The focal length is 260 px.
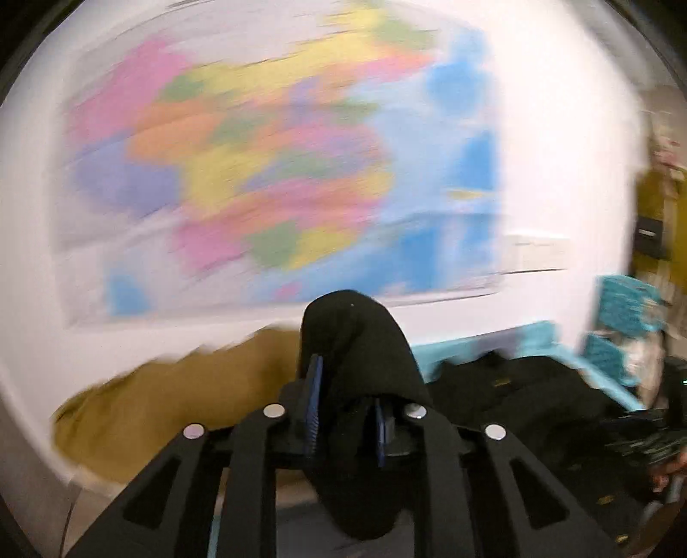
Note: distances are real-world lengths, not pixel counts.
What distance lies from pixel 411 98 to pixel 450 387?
0.499 metres

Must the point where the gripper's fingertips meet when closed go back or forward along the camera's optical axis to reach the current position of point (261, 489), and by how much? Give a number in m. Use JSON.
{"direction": "back", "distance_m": 0.085}

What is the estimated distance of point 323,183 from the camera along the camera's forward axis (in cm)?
36.3

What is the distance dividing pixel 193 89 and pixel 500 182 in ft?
1.798

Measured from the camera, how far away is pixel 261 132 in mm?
318

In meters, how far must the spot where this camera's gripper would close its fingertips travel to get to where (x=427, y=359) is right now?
0.417

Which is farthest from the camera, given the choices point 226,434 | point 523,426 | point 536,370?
point 536,370

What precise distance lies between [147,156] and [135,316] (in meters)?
0.273

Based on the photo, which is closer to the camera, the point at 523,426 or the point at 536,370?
the point at 523,426

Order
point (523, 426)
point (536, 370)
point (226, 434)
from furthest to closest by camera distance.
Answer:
1. point (536, 370)
2. point (523, 426)
3. point (226, 434)

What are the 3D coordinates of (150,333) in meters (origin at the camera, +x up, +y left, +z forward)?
(-0.072, 0.345, 0.377)

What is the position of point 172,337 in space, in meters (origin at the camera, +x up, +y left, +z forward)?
(-0.077, 0.301, 0.389)

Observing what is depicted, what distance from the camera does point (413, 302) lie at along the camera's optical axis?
46.7 cm

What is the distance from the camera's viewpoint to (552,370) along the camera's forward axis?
0.384 metres

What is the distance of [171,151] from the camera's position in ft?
0.962

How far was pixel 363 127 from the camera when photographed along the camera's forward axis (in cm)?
34.4

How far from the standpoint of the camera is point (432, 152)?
0.383m

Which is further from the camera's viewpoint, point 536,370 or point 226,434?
point 536,370

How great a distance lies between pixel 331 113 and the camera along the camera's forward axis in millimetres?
328

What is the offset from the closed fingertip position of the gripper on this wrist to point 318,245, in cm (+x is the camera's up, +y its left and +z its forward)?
(10.7, 3.9, 26.4)

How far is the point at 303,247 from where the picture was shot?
390 mm

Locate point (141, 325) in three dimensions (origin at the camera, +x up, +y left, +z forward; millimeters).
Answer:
(-57, 361, 368)

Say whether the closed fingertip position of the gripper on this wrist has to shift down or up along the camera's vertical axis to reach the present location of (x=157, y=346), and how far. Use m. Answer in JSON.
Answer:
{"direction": "down", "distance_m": 0.061}

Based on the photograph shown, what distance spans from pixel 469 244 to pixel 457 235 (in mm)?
30

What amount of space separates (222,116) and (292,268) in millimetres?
265

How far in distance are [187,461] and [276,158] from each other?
37.5 cm
